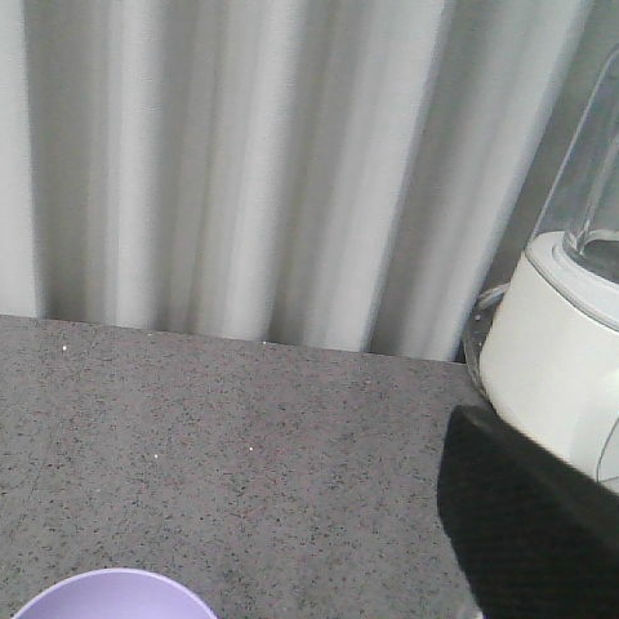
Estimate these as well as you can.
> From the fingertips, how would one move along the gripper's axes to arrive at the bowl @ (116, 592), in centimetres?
6.3 cm to the left, 24.1 cm down and 19.9 cm forward
